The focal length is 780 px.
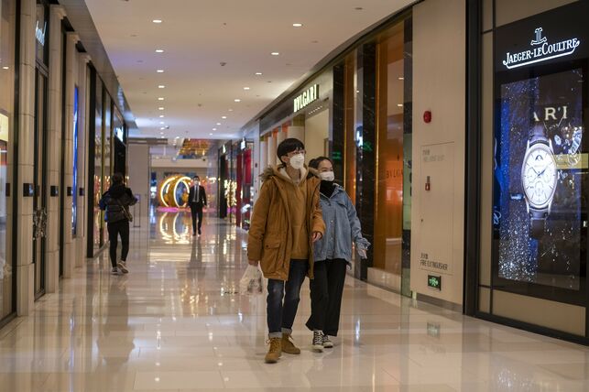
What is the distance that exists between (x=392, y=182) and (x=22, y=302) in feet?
18.0

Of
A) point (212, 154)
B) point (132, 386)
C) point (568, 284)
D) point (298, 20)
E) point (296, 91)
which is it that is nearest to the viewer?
point (132, 386)

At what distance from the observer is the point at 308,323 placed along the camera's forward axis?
6.27 m

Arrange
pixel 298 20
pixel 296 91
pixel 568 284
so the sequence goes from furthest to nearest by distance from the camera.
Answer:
pixel 296 91, pixel 298 20, pixel 568 284

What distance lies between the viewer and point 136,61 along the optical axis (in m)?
13.6

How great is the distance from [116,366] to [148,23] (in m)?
6.04

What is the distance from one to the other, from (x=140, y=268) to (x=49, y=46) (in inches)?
174

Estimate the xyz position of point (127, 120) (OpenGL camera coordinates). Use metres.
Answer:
(-5.73, 2.60, -26.89)

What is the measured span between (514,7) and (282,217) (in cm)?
352

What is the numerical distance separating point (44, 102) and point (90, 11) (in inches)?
52.0

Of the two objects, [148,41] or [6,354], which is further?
[148,41]

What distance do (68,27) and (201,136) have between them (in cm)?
2223

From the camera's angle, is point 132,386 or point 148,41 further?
point 148,41

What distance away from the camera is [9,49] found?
707 cm

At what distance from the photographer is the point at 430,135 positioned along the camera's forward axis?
903cm

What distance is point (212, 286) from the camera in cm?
1034

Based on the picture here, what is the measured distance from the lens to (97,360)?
18.3 feet

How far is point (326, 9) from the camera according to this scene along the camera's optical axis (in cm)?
937

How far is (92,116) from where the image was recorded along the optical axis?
48.2 feet

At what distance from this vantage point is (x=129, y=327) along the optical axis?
7039 mm

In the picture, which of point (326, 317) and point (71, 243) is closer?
point (326, 317)

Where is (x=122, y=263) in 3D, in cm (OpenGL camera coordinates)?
(-262, -102, -1188)

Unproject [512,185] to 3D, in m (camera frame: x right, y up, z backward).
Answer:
(2.11, 0.10, -7.57)
